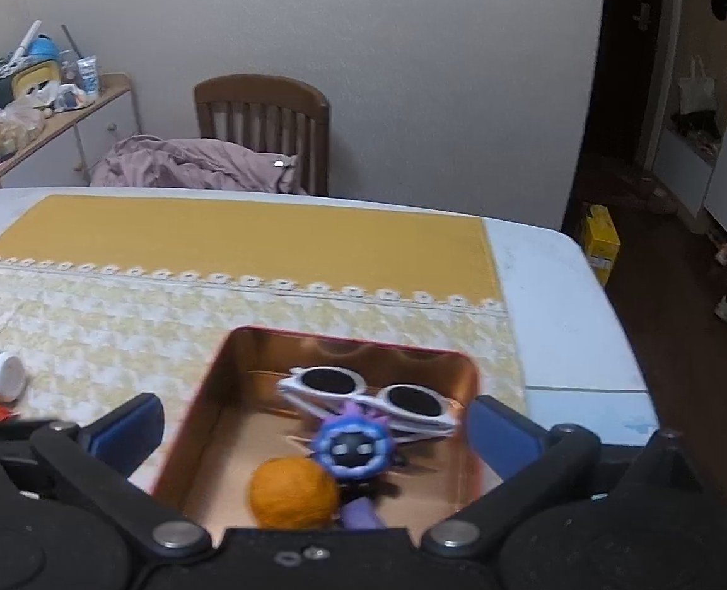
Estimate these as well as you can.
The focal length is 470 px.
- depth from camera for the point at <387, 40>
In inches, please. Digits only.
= 41.9
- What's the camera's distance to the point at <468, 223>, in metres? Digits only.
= 0.582
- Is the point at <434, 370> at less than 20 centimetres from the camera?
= No
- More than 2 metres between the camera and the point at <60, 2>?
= No
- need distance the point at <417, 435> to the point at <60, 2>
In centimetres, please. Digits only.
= 146.9
